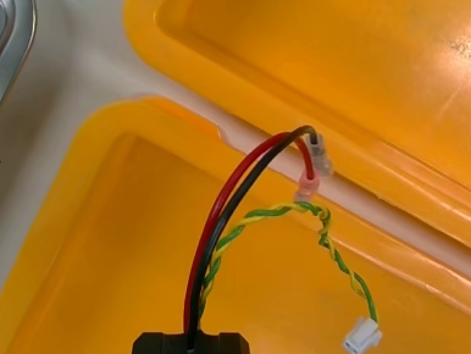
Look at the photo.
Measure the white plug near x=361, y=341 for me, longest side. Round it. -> Approximately 1 inch.
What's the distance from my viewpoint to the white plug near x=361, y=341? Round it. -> Approximately 11 inches.
